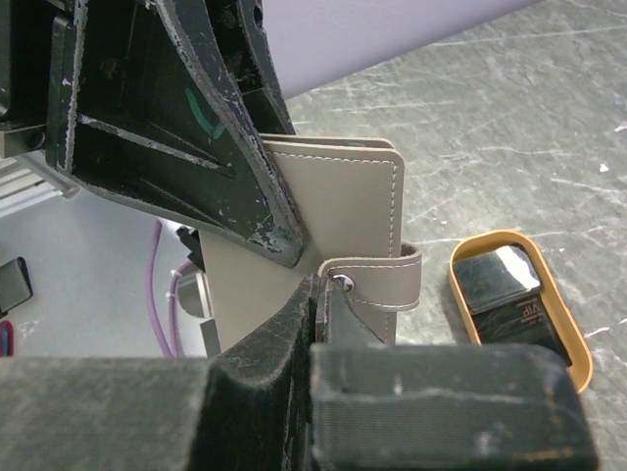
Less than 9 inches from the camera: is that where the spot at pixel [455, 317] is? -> No
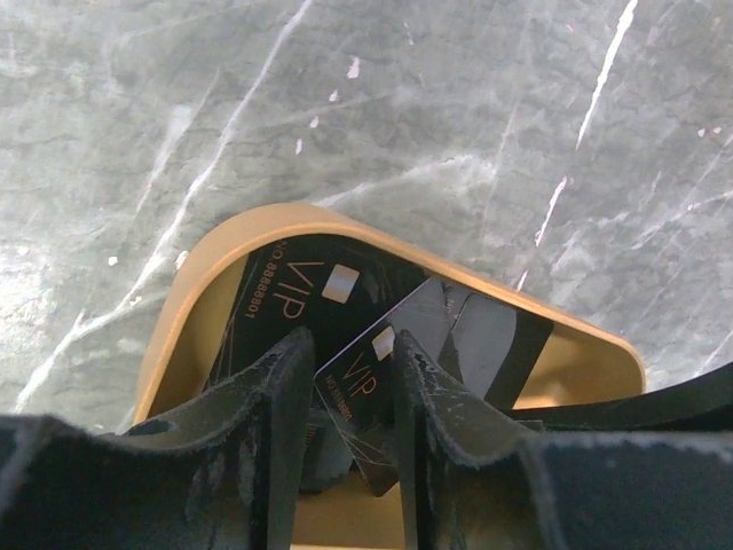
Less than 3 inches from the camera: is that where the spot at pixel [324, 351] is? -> No
